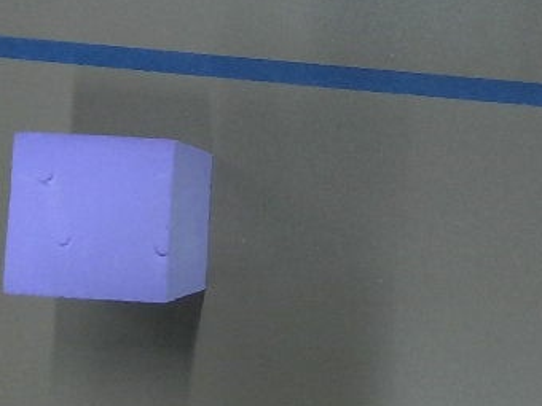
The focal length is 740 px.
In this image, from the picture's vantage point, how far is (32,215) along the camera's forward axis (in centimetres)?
28.3

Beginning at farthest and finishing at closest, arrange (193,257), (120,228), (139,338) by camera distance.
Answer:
1. (139,338)
2. (193,257)
3. (120,228)

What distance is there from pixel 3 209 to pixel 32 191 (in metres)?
0.074

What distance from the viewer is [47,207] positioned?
0.282 meters

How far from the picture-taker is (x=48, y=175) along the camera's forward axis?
283 mm

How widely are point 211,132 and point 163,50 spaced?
0.044 metres

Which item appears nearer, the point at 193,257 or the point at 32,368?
the point at 193,257

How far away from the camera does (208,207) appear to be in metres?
0.333

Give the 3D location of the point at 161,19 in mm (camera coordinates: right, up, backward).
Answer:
(-49, 84, -340)

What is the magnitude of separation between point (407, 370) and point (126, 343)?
0.126 m

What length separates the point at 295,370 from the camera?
0.328 metres

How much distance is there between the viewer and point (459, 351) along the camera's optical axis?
1.042 feet

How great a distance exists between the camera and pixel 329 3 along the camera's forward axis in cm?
32.9

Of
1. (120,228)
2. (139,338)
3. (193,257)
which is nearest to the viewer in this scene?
(120,228)

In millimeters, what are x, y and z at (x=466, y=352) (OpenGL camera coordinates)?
(86, -66, -317)

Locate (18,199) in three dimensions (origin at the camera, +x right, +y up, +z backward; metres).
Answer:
(-0.093, 0.001, -0.284)

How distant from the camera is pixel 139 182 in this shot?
27.7 cm

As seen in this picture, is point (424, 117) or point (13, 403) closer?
point (424, 117)

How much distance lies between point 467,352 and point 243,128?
14.1 centimetres

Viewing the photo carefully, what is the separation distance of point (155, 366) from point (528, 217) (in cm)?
17.9

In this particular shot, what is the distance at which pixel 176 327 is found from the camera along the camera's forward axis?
336 millimetres
